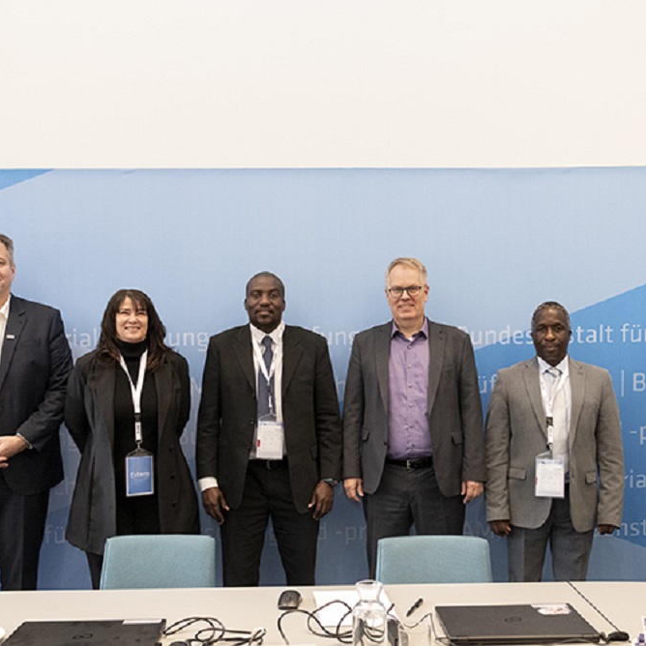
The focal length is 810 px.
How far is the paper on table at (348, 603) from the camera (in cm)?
246.9
